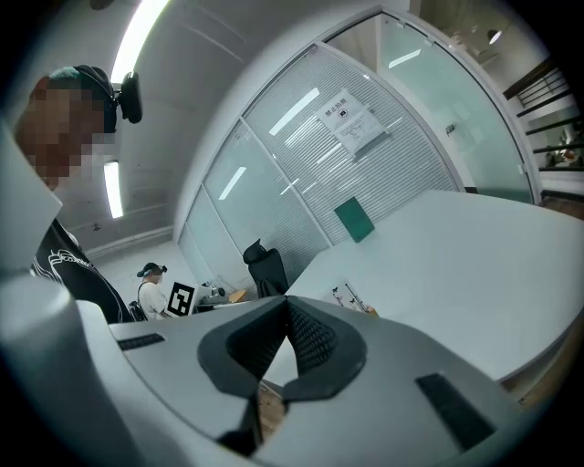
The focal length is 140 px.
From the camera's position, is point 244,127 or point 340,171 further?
point 244,127

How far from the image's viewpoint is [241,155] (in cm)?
140.7

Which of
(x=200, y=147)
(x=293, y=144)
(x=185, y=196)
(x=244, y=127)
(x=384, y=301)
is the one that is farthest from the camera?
(x=185, y=196)

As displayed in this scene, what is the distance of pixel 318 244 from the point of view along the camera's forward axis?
124.9cm

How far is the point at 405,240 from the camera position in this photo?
464mm

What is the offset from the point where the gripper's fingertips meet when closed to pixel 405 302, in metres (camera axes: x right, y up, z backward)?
(0.271, -0.110, -0.136)

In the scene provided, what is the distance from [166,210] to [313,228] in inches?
157.53

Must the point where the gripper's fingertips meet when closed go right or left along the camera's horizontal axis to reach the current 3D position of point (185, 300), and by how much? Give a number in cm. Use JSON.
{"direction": "left", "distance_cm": 16.3}

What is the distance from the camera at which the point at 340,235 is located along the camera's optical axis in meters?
1.126

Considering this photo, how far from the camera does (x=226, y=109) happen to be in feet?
4.379

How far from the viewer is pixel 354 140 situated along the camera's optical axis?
866mm

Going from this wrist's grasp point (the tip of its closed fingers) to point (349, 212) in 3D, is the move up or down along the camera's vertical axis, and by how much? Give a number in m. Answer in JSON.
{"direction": "up", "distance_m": 0.171}

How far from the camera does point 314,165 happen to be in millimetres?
1077

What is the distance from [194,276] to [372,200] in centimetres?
399.8

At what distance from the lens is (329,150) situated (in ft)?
3.236

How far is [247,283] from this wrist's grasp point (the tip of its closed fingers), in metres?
2.049

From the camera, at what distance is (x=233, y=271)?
79.93 inches

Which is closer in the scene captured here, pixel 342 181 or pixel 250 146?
pixel 342 181

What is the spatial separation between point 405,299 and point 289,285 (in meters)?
1.402

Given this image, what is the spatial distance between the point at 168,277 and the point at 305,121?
163.64 inches

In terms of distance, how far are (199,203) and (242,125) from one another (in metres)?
1.446

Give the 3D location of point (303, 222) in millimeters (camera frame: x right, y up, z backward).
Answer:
(117, 87, -1262)

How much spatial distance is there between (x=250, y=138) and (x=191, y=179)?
1493 mm

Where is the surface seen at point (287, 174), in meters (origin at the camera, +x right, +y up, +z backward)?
(-0.025, 0.521, -1.210)

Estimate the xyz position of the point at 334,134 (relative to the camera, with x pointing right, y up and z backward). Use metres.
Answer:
(0.340, 0.755, -0.918)

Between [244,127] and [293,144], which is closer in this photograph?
[293,144]

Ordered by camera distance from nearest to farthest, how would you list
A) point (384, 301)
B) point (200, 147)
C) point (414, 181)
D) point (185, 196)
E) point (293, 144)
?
point (384, 301), point (414, 181), point (293, 144), point (200, 147), point (185, 196)
